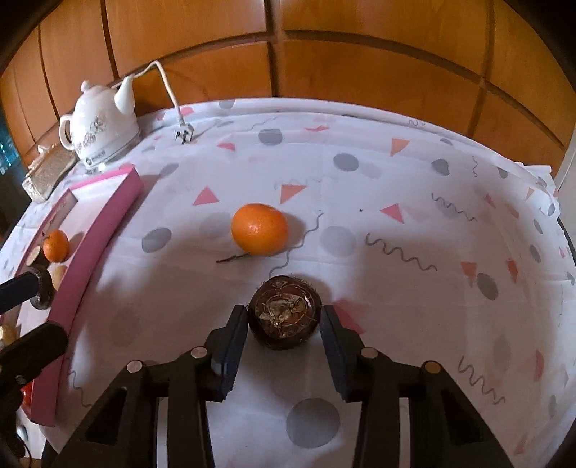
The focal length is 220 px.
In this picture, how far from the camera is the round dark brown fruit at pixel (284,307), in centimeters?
It's 11.7 cm away.
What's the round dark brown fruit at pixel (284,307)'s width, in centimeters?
3.9 cm wide.
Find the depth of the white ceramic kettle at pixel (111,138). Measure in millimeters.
It's roughly 276 mm from the lens.
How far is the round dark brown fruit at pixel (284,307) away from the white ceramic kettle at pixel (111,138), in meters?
Estimated: 0.430 m.
